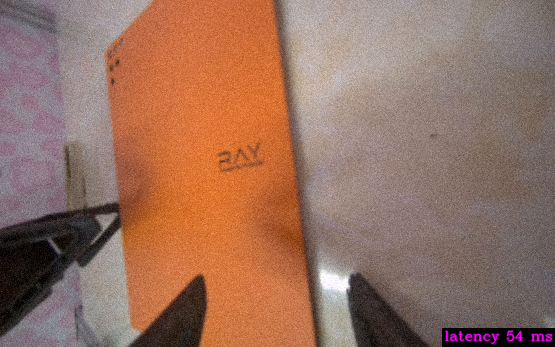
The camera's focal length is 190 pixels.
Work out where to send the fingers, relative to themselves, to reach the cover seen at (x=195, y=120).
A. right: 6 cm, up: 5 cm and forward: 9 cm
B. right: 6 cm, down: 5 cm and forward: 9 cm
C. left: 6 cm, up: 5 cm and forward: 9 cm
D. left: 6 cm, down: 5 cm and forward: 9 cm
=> C
